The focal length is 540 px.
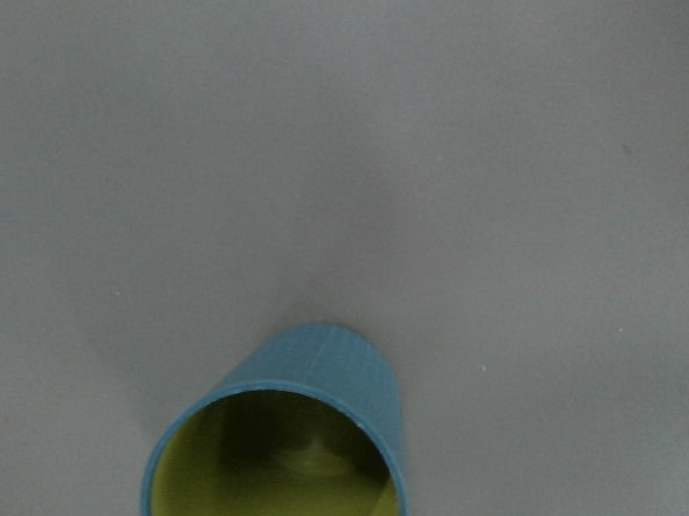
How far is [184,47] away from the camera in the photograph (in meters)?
0.247

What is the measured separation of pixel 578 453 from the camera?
249 millimetres

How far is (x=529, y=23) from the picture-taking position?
23.2 cm

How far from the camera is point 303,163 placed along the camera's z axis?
0.248m

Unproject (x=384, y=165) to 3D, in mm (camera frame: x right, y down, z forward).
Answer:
(18, -42, 244)

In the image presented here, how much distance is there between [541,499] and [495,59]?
201mm

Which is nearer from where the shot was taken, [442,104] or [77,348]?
[442,104]

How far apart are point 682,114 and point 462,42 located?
99 millimetres

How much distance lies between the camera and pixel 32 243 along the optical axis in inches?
10.41

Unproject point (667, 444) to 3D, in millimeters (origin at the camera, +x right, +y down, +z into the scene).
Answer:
(145, 84, 244)

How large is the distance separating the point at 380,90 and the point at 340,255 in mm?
77

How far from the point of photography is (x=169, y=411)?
26.6 centimetres

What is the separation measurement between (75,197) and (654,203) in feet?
0.871

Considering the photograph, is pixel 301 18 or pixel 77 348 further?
pixel 77 348

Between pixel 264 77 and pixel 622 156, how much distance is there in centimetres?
16.2

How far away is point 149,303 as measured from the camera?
0.262m

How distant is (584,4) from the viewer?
229 mm

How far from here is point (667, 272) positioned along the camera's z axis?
0.237 m

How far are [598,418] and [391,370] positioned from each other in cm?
9.6

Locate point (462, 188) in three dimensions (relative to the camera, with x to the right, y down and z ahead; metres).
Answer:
(0.053, -0.031, 0.242)

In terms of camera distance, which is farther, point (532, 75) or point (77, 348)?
point (77, 348)
